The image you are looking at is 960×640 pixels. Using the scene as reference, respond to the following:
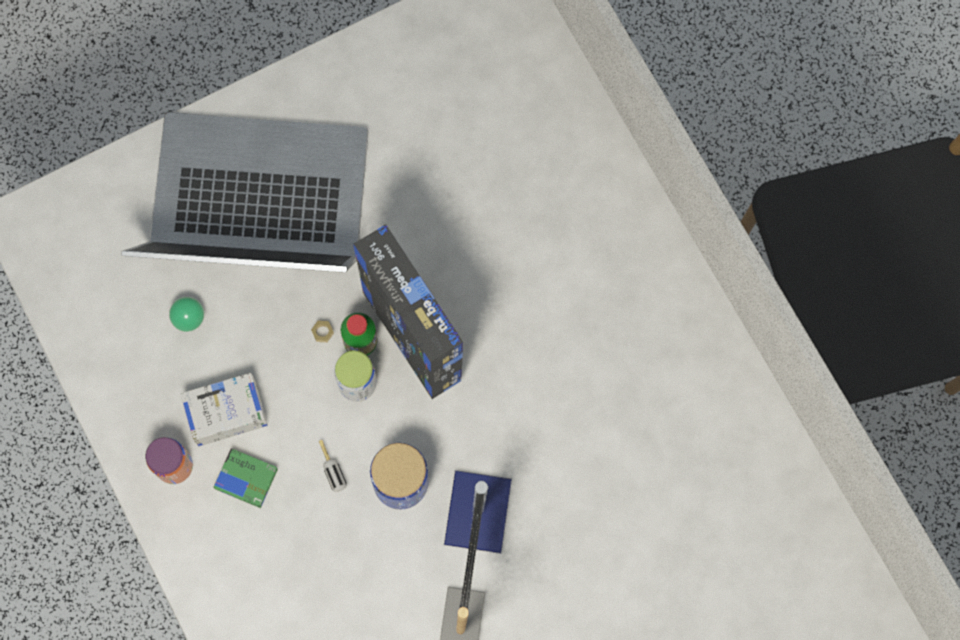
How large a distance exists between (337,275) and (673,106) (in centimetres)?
116.8

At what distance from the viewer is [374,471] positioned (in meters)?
2.57

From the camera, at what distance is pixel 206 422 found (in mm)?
2663

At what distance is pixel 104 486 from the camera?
3.46m

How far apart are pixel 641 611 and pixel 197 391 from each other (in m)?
0.78

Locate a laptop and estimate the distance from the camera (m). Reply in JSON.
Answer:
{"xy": [257, 192], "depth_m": 2.805}

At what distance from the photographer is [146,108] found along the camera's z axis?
11.983 ft

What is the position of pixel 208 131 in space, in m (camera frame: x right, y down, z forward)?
(-0.451, -0.313, 2.829)

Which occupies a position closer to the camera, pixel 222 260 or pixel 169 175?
pixel 222 260

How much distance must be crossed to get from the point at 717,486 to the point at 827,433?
0.20 metres

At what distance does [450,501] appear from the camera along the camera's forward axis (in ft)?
8.83

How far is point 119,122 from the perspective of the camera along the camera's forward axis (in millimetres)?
3644

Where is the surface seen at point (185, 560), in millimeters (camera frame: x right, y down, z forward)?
(-463, 378, 2676)

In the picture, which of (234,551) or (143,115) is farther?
(143,115)

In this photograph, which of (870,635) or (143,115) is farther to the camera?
(143,115)

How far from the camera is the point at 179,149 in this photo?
282.1cm

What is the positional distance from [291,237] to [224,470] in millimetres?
398

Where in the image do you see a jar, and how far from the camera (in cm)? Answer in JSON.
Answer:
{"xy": [169, 460], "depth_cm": 260.0}

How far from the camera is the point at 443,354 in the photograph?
97.03 inches
